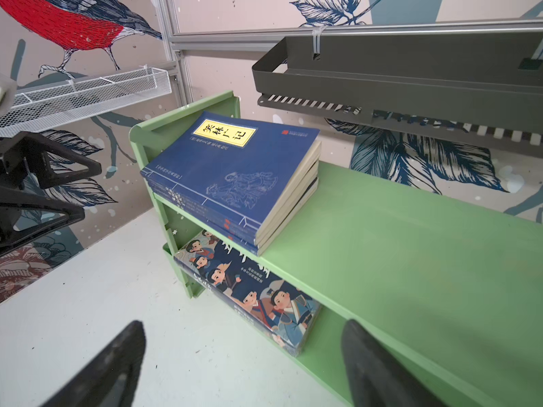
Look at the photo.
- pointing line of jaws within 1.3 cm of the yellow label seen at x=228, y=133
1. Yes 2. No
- 2
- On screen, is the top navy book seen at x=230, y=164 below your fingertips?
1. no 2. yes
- 1
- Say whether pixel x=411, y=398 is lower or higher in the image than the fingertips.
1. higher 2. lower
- 2
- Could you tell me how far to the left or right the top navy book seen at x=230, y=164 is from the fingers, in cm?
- left: 1.2 cm
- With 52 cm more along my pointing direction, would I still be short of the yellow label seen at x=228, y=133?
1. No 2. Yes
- 1
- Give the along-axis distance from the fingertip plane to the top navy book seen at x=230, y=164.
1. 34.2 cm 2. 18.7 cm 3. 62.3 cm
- 2
